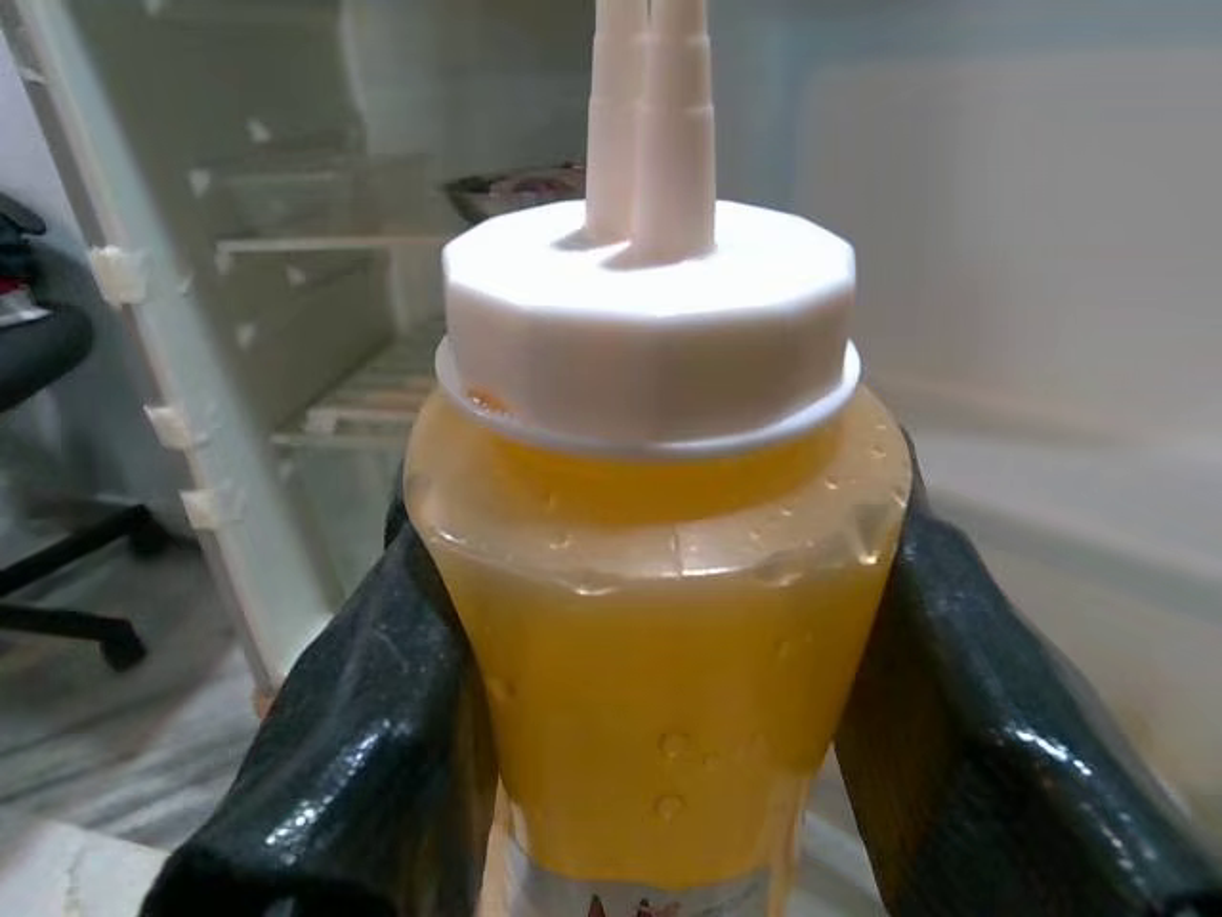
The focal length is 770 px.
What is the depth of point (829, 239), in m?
0.066
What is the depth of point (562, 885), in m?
0.081
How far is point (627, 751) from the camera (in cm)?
6.7
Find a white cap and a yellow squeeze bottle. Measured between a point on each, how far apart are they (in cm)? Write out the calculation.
White cap: at (680, 333), depth ≈ 5.5 cm
Yellow squeeze bottle: at (659, 478), depth ≈ 5.9 cm
Gap in the image plane ≈ 1.0 cm
Depth gap = 5.9 − 5.5 = 0.4 cm
Total distance = √(gap in the image plane² + depth gap²) = √(1.0² + 0.4²) = 1.1 cm
